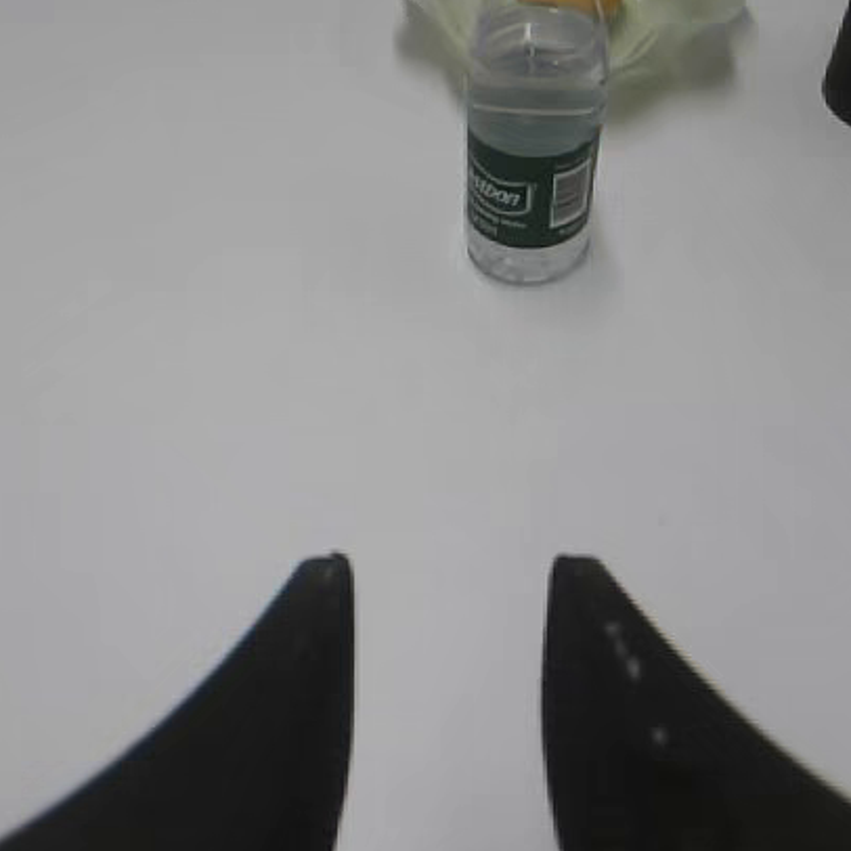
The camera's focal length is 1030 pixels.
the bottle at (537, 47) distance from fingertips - 31.9 centimetres
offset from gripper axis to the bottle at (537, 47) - right 3.9 centimetres, then up 4.4 centimetres
